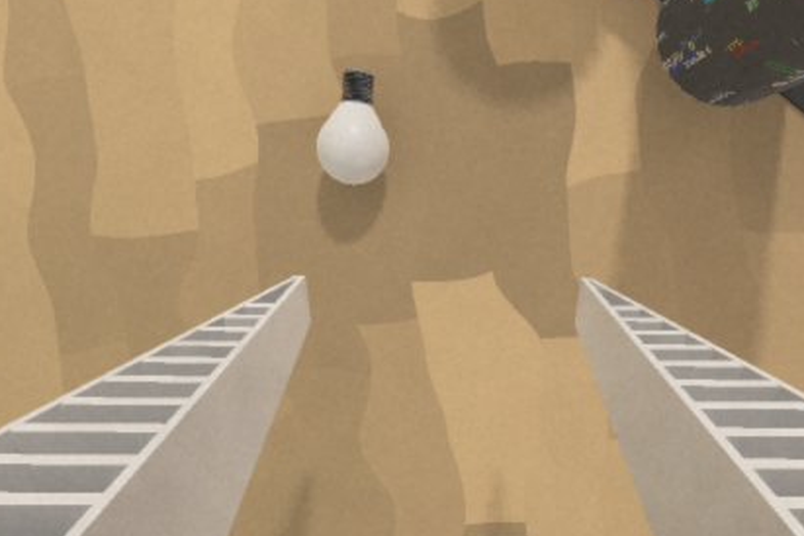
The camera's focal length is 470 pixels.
Operator: Measure how far the bulb at pixel (355, 134) is from the gripper's fingertips. [meters] Just the number.
Robot: 0.084
Operator: What distance is the spot at pixel (345, 259) from the robot's fingertips? [meters] Just the number.
Robot: 0.091
